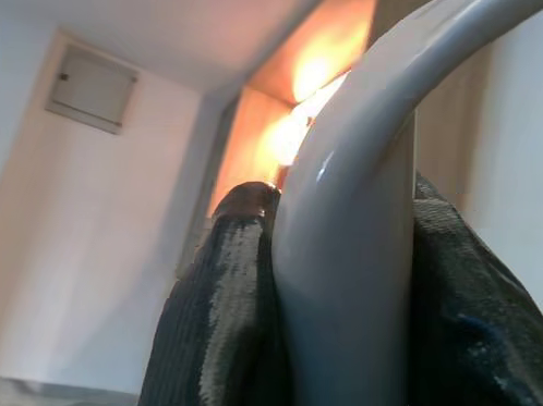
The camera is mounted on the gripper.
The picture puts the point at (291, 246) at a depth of 6.1 cm.
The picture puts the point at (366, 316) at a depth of 6.0 cm.
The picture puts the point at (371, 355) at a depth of 6.2 cm.
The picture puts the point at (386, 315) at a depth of 6.1 cm.
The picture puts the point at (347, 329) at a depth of 6.1 cm.
